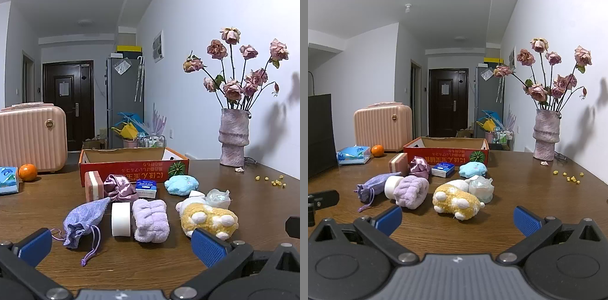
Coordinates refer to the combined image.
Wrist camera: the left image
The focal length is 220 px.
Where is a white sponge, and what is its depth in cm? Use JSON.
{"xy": [121, 219], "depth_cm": 35.6}
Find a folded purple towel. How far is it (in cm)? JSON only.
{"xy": [150, 220], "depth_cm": 34.3}
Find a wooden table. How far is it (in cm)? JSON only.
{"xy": [255, 191], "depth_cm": 57.7}
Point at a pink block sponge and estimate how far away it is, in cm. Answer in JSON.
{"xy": [93, 185], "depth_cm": 44.5}
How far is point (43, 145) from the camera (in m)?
0.728
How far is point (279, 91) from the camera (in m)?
0.722
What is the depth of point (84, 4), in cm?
267.4
